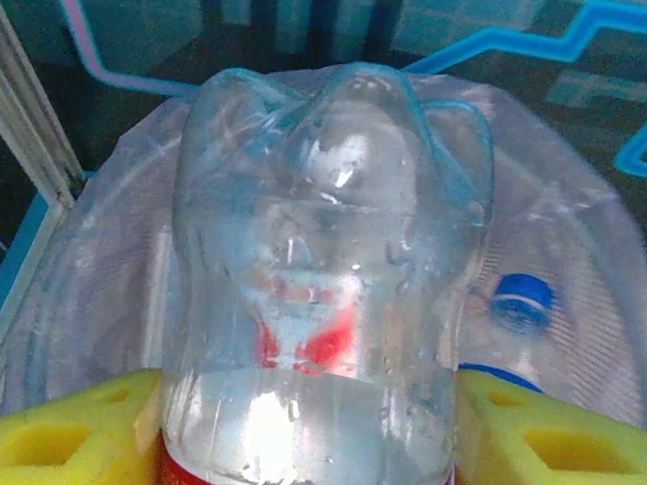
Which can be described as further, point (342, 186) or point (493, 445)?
point (342, 186)

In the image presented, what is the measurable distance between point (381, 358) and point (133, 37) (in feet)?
1.291

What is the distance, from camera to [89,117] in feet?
1.565

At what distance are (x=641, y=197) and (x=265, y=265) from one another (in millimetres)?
516

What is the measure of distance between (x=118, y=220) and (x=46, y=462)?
174mm

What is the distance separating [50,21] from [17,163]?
6.54 inches

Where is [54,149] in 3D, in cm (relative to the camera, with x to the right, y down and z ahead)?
(-27.6, -9.6, 49.2)

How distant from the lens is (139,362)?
10.83 inches

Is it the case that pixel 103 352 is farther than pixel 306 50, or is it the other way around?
pixel 306 50

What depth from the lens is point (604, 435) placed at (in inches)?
2.76

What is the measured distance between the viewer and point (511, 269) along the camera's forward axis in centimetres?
27.8

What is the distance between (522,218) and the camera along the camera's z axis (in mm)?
259

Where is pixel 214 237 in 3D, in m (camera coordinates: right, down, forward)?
(-0.019, -0.001, 0.086)

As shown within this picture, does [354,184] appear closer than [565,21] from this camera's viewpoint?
Yes

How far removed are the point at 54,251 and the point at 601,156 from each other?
440mm

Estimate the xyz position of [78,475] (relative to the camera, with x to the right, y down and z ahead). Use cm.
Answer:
(-2.9, 2.8, 5.9)

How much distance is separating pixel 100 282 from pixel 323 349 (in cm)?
18.2

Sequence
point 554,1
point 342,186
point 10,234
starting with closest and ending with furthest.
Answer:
1. point 342,186
2. point 554,1
3. point 10,234

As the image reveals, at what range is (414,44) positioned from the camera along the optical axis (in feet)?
1.192

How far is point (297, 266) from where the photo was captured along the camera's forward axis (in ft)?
0.262

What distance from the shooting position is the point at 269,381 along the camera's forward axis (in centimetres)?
7.3

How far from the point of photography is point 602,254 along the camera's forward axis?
0.232 metres

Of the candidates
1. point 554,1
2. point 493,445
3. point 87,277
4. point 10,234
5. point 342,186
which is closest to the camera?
point 493,445
